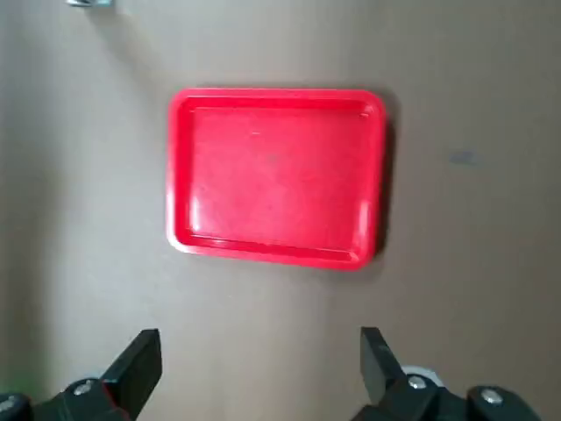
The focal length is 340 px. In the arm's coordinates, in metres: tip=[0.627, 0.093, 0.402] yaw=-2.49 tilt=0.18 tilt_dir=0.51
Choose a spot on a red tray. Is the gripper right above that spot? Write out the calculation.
Red tray: at (276, 175)
Going straight down, the gripper lands at: (321, 224)
Offset right in the image ~ -0.073 m
Offset up in the image ~ 0.077 m
Image right, in the arm's axes = (cos(yaw), sin(yaw)) = (cos(-2.49), sin(-2.49)) = (-0.795, -0.606)
Image up, in the arm's axes = (-sin(yaw), cos(yaw)) = (0.606, -0.795)
Move = offset right * image right + offset up * image up = -0.073 * (-0.795, -0.606) + 0.077 * (0.606, -0.795) = (0.105, -0.017) m
New position = tip + move = (0.627, 0.093) + (0.105, -0.017) = (0.732, 0.076) m
Length of the move = sqrt(0.105**2 + (-0.017)**2) = 0.106 m
Lined up (within 0.02 m)? 0.106 >= 0.02, so no
